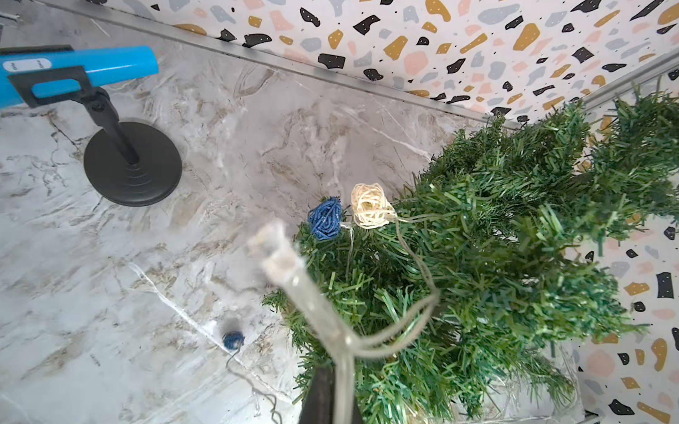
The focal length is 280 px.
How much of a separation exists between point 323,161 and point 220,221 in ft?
0.685

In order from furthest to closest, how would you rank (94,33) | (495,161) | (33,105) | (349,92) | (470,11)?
1. (349,92)
2. (470,11)
3. (94,33)
4. (495,161)
5. (33,105)

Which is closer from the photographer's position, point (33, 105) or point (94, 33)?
point (33, 105)

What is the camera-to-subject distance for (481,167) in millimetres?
326

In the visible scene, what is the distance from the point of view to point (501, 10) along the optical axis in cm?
49.5

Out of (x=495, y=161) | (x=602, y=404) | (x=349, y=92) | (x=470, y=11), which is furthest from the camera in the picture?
(x=602, y=404)

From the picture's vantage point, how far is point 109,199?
368mm

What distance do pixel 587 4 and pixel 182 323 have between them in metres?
0.800

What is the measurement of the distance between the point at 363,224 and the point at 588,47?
68.0 cm

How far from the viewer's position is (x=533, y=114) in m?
0.793

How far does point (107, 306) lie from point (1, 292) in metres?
0.105

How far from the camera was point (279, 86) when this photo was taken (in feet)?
1.713

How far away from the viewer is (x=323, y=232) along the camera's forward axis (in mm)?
207

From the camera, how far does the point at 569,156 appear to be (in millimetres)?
296

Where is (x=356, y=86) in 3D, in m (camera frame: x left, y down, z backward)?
(-0.035, -0.247, -0.600)

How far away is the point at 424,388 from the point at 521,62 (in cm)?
67.6

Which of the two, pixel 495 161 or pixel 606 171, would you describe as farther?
pixel 495 161

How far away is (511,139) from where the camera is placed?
0.358 metres

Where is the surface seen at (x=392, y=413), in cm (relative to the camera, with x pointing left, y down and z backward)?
(-3.5, 12.8, -18.5)

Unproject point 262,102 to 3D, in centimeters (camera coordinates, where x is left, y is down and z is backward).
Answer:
(13.8, -18.1, -50.1)

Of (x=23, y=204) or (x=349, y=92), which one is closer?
(x=23, y=204)

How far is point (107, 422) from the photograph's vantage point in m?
0.326

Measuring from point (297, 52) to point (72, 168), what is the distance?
39.9 cm
